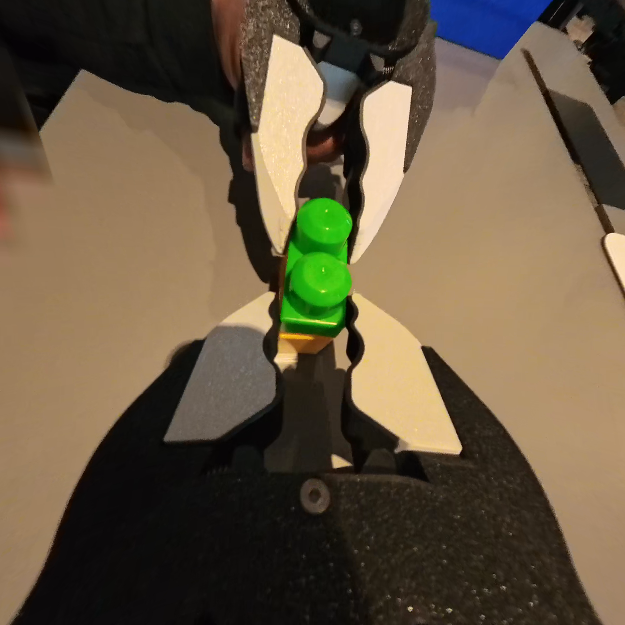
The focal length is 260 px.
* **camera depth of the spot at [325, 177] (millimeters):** 249
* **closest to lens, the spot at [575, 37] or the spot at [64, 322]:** spot at [64, 322]
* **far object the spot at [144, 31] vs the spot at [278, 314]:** spot at [144, 31]
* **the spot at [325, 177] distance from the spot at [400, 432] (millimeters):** 244
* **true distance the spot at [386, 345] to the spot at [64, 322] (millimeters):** 184
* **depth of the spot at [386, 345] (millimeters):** 90
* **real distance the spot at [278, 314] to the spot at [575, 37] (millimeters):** 4882
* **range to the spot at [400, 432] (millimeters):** 63
